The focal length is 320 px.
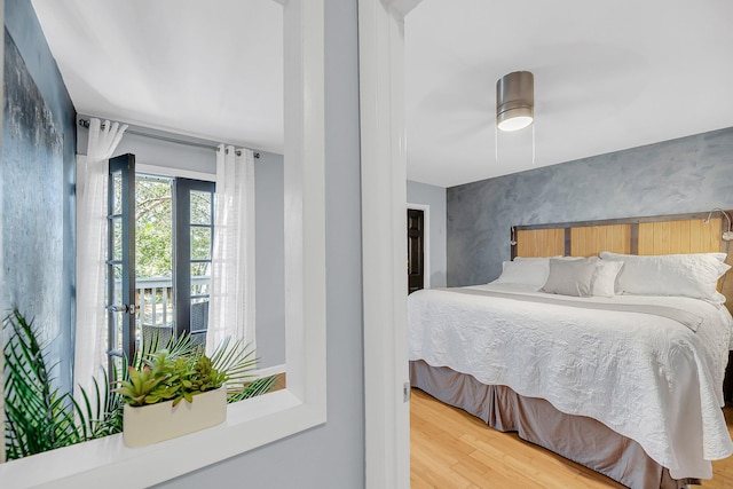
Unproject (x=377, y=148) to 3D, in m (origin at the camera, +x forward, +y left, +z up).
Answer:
(0.86, -0.03, 0.26)

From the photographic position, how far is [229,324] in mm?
2967

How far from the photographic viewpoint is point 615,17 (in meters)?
1.50

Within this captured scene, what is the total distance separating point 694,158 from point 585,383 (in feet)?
8.46

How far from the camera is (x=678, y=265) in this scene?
2.71 meters

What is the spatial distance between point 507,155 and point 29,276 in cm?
386

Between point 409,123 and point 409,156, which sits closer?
point 409,123

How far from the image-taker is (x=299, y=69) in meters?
0.81

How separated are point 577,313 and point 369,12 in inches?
81.4

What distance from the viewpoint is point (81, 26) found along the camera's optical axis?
1479 millimetres

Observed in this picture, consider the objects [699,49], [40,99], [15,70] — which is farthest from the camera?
[699,49]

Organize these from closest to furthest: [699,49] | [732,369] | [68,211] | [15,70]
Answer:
[15,70], [699,49], [68,211], [732,369]

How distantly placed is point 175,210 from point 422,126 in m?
2.34

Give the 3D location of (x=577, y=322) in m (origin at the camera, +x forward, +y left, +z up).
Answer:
(1.95, -1.28, -0.47)

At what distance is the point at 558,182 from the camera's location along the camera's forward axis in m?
3.92

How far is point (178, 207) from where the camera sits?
295 centimetres

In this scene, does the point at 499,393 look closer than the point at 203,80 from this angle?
No

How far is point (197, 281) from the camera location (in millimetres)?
3098

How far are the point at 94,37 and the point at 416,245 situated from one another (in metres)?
4.20

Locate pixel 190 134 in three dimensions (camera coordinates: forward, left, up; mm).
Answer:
(2889, 1578, 987)

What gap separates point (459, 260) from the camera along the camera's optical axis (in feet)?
16.5

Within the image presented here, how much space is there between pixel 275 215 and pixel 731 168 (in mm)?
4136

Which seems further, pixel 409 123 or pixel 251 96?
pixel 409 123
